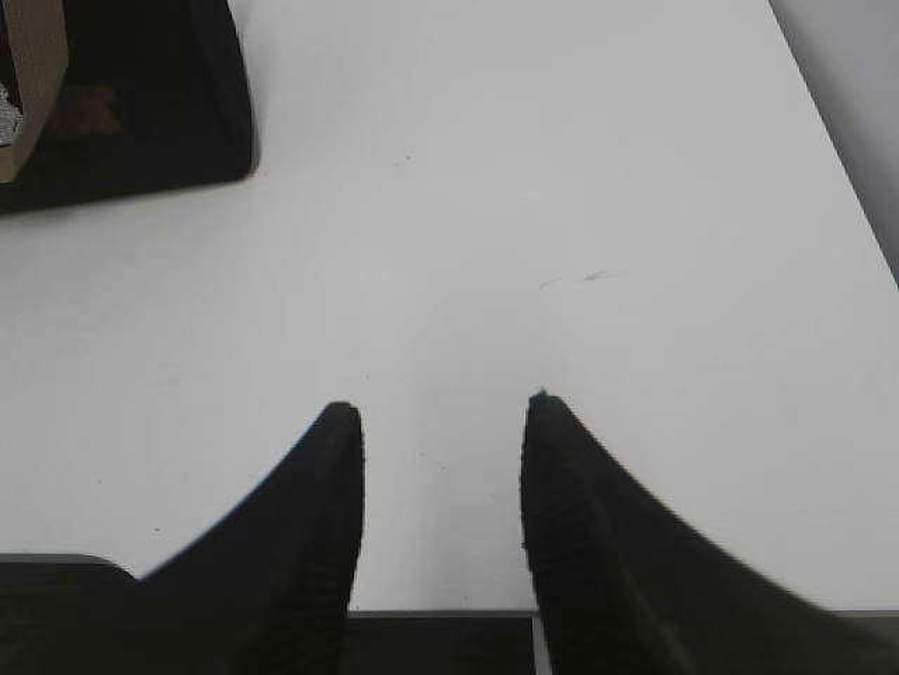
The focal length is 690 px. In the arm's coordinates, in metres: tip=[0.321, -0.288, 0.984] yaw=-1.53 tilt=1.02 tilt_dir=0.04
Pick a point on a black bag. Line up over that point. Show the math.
Black bag: pixel (134, 99)
Going straight down, the gripper lands at: (438, 647)
Offset right in the picture ≈ -0.143 m
Offset up in the picture ≈ 0.224 m
Picture right, in the arm's axes = (cos(yaw), sin(yaw)) = (cos(-1.53), sin(-1.53)) = (0.041, -0.999)
Picture up, in the arm's axes = (-sin(yaw), cos(yaw)) = (0.999, 0.041)
Move = offset right * picture right + offset up * picture up = -0.143 * (0.041, -0.999) + 0.224 * (0.999, 0.041) = (0.218, 0.152) m
Target = tip + move = (0.321, -0.288) + (0.218, 0.152) = (0.539, -0.136) m
Length of the move = sqrt(0.218^2 + 0.152^2) = 0.266 m
Lined up to begin with (within 0.02 m)? 0.266 >= 0.02, so no
